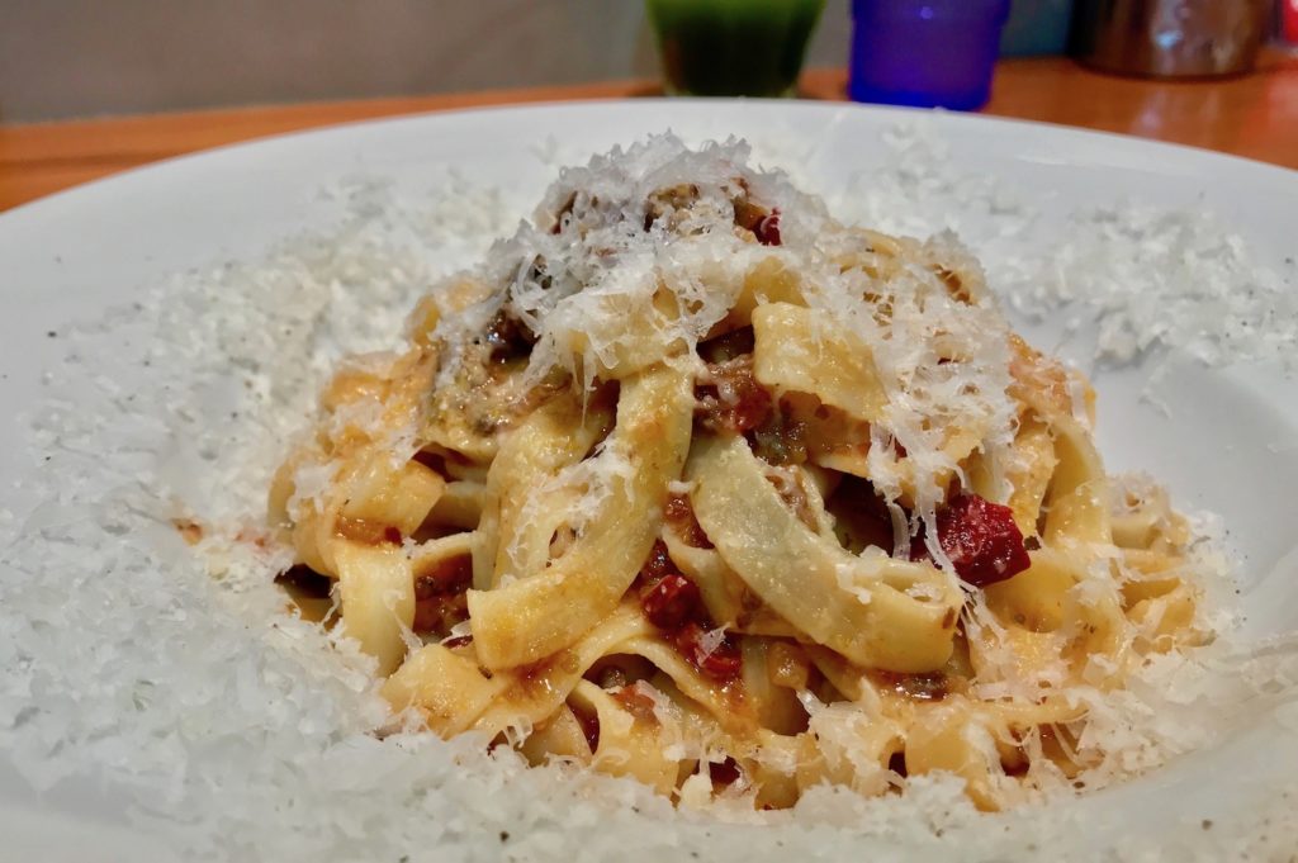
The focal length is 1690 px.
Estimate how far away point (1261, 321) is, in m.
0.274
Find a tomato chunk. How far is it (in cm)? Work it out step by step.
Location: (979, 540)
Endpoints: (937, 520), (1031, 564)
Apparent size = √((1031 - 937)² + (564 - 520)²) = 104 px
Actual size ≈ 1.4 cm
Depth = focal length × actual size / apparent size = 1690 × 1.4 / 104 = 22.8 cm
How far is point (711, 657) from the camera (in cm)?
22.4
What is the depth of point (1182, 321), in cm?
28.3
